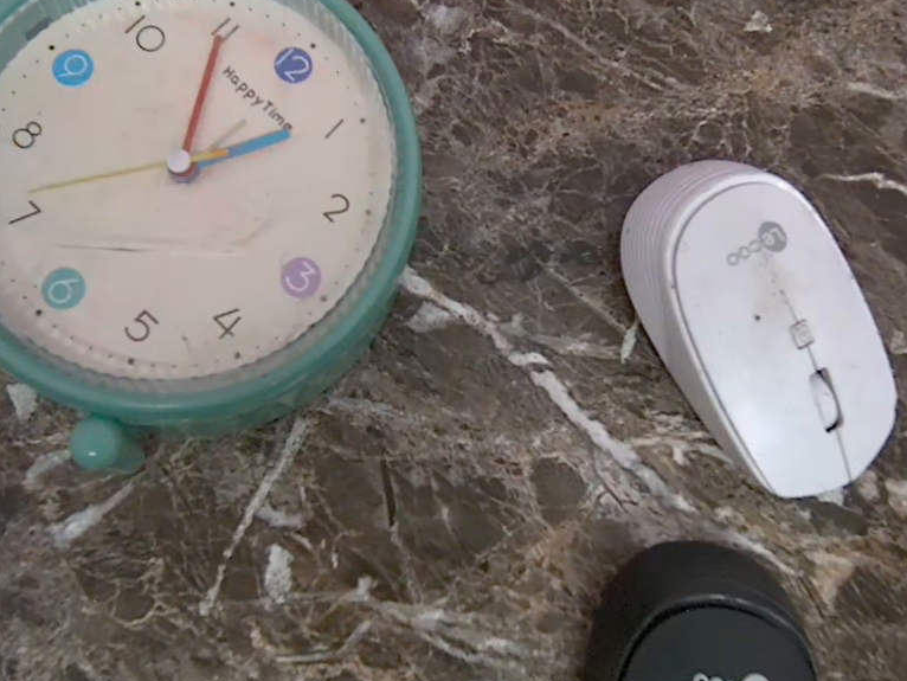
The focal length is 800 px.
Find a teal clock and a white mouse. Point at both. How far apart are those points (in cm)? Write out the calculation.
Teal clock: pixel (163, 219), depth ~ 20.5 cm
White mouse: pixel (740, 278), depth ~ 22.1 cm
Gap across the image ~ 15.4 cm
Depth gap = 22.1 - 20.5 = 1.6 cm
Straight-line distance = sqrt(gap across the image**2 + depth gap**2) = sqrt(15.4**2 + 1.6**2) = 15.5 cm
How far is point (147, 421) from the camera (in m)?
0.19
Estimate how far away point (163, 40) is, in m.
0.22
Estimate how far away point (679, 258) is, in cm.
22.2
